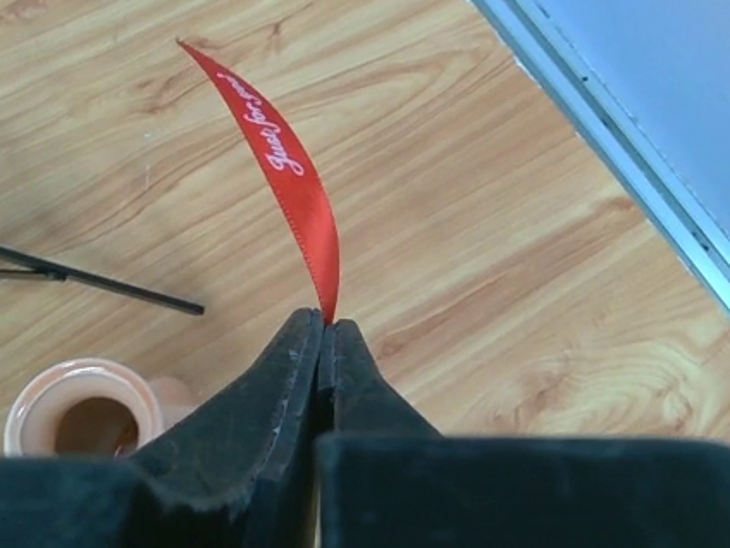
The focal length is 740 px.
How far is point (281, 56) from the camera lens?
37.5 centimetres

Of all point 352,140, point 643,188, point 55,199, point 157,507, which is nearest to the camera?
point 157,507

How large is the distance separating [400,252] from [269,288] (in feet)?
0.208

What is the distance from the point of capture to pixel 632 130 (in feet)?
1.424

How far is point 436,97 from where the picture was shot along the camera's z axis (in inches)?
14.85

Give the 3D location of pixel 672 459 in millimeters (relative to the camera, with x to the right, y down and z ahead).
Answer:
(15, 9, 36)

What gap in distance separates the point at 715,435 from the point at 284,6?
297mm

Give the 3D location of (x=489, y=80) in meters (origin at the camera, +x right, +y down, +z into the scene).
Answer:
(0.065, -0.102, 0.383)

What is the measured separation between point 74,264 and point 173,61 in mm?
115

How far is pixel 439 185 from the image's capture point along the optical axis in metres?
0.362

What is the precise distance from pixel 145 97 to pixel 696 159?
11.65 inches

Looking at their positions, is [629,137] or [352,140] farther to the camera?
[629,137]

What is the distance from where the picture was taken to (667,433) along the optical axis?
13.19 inches

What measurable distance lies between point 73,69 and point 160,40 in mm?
46

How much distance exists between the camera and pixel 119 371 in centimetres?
19.3

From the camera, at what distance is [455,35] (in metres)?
0.390

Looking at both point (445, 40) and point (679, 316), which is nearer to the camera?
point (679, 316)

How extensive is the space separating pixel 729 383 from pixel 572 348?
75 mm

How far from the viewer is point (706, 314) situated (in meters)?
0.355

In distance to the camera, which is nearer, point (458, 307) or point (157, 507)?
point (157, 507)

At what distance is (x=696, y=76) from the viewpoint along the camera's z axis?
37.7cm

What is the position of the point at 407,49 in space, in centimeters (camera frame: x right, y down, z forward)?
(2.2, -11.9, 38.5)

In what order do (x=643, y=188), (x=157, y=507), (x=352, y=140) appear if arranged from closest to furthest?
(x=157, y=507)
(x=352, y=140)
(x=643, y=188)
